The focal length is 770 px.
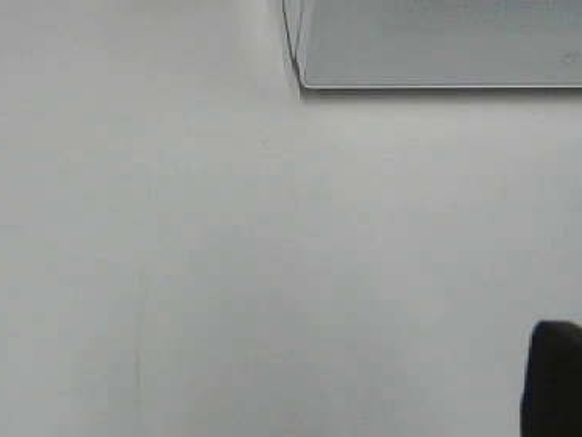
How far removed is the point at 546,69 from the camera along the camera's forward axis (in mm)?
544

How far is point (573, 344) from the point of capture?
0.114 meters

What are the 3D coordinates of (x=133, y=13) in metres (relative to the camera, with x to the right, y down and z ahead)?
(-0.124, -0.162, 0.592)

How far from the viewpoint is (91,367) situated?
15.65 inches

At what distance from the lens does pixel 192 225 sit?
1.522ft

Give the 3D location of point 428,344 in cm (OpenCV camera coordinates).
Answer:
(7.3, 6.7, 42.9)

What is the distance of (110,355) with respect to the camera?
403 millimetres

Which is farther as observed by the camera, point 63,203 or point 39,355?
point 63,203

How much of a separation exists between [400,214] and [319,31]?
127 millimetres

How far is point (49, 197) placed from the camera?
466 millimetres

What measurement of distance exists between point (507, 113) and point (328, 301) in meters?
0.209

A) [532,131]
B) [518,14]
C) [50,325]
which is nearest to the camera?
[50,325]

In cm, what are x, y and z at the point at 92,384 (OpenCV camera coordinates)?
(-10.1, 8.5, 39.1)

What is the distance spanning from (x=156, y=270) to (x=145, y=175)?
0.075 metres

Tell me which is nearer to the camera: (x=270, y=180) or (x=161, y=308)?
(x=161, y=308)

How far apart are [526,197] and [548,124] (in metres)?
0.074

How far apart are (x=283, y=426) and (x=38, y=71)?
12.32 inches

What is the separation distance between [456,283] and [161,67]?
0.843 ft

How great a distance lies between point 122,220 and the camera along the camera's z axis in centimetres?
46.0

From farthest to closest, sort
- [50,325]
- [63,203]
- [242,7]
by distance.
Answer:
[242,7], [63,203], [50,325]

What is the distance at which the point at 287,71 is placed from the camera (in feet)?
1.846

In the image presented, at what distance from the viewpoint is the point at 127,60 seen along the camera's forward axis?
0.555 meters

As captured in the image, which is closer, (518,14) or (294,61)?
(518,14)
